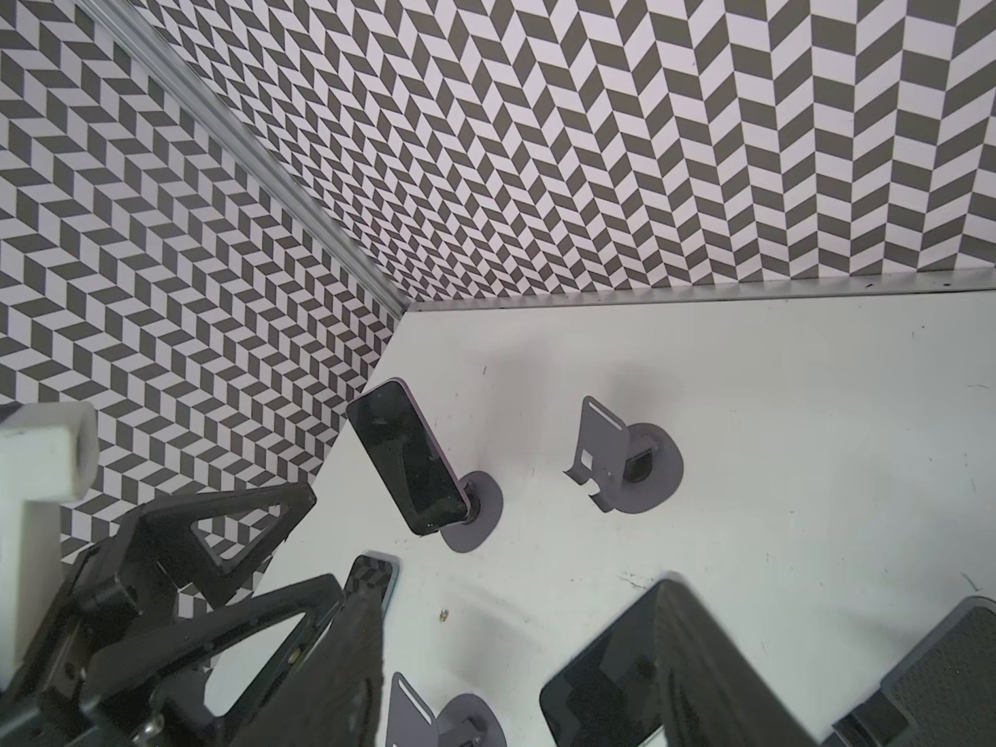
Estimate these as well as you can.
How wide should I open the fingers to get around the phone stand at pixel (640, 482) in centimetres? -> Just about 9.7cm.
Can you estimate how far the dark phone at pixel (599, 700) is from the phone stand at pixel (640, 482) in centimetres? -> It comes to 16.9cm.
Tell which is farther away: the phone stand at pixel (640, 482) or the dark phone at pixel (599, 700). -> the phone stand
